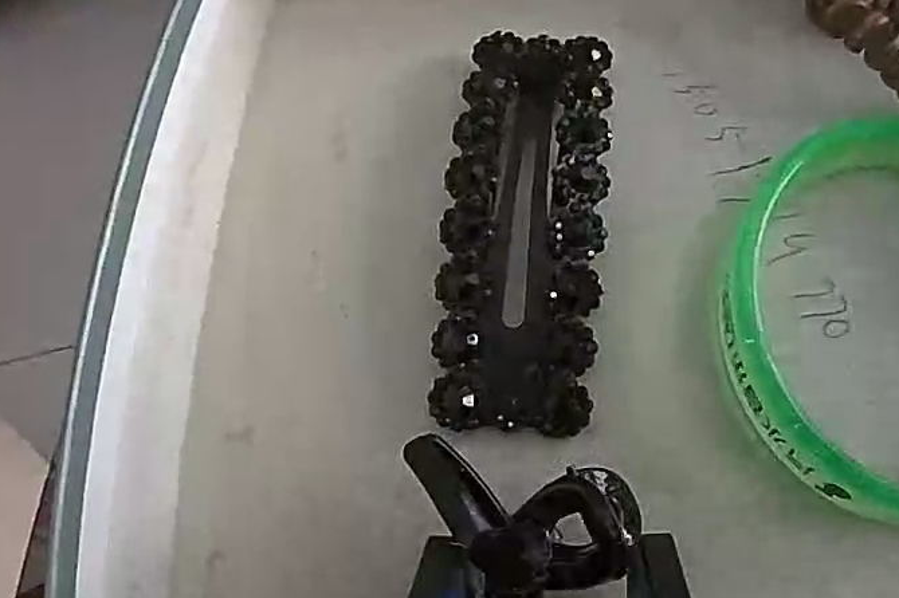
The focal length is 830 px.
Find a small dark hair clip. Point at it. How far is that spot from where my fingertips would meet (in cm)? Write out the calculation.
Where the fingertips would meet: pixel (551, 563), depth ≈ 13.1 cm
Small dark hair clip: pixel (517, 287), depth ≈ 14.4 cm
Ahead = object depth - fingertip depth = 14.4 - 13.1 = 1.3 cm
Right of the fingertips ≈ -0.6 cm
Down from the fingertips ≈ -4.5 cm
Distance = √(ahead² + right² + down²) = √(1.3² + (-0.6)² + (-4.5)²) = 4.7 cm
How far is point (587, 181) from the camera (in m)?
0.149
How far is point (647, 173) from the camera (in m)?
0.156
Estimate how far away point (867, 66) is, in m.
0.162
